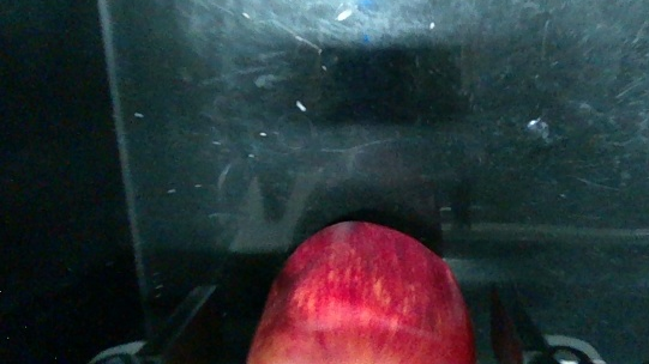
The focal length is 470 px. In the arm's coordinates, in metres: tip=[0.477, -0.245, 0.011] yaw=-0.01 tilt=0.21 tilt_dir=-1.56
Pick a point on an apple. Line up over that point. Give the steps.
Apple: at (366, 323)
Going straight down, the gripper lands at: (358, 295)
Offset right in the picture ≈ 0.005 m
Offset up in the picture ≈ 0.017 m, after correcting for the viewing angle (in raw pixels, the point is below the landing spot)
Picture right, in the arm's axes = (cos(yaw), sin(yaw)) = (cos(-0.01), sin(-0.01)) = (1.000, -0.010)
Picture up, in the arm's axes = (-sin(yaw), cos(yaw)) = (0.010, 1.000)
Move = offset right × picture right + offset up × picture up = 0.005 × (1.000, -0.010) + 0.017 × (0.010, 1.000) = (0.005, 0.017) m
Goal = tip + move = (0.477, -0.245) + (0.005, 0.017) = (0.482, -0.228) m
Length of the move = √(0.005² + 0.017²) = 0.018 m
Lined up before the move (within 0.02 m)? 0.018 < 0.02, so yes
